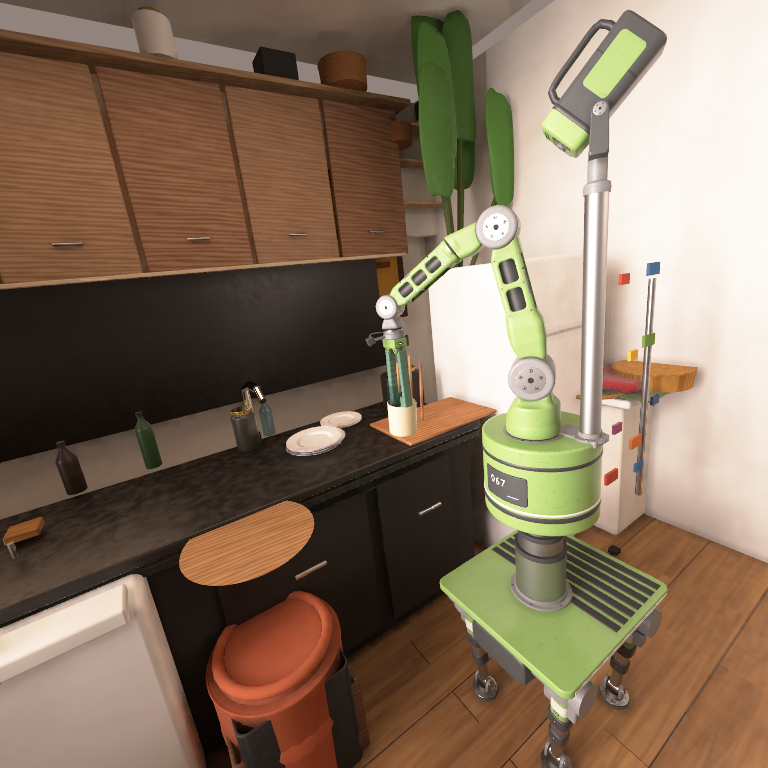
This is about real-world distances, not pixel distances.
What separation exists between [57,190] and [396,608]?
258.1 centimetres

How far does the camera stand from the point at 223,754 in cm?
141.1

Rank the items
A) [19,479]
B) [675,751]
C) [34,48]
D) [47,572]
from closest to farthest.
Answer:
[47,572] < [675,751] < [34,48] < [19,479]

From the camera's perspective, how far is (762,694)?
140.1cm

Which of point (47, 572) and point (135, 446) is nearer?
point (47, 572)

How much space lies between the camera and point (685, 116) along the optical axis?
181.7 centimetres

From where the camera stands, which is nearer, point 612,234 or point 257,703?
point 257,703

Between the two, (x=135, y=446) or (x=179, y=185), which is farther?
(x=135, y=446)

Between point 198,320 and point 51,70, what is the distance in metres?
1.317

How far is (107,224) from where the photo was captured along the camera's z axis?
1999 millimetres

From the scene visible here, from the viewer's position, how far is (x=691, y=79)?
1.770 m

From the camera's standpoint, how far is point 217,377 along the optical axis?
263.7 centimetres

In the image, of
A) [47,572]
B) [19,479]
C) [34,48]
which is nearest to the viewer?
[47,572]

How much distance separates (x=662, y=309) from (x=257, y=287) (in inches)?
97.57

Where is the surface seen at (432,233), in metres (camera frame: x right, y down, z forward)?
(0.420, -1.304, 3.336)

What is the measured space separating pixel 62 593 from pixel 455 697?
140.9cm

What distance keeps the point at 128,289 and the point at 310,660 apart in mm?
2208

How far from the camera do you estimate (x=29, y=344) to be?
6.853 feet

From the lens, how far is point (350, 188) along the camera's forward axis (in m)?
2.687

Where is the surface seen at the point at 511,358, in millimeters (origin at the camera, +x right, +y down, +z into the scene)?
(594, -119, 1794)

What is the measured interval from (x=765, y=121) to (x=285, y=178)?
7.806ft

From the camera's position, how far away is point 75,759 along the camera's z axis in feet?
3.303

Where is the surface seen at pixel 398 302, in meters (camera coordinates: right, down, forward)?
(0.044, -0.250, 1.180)
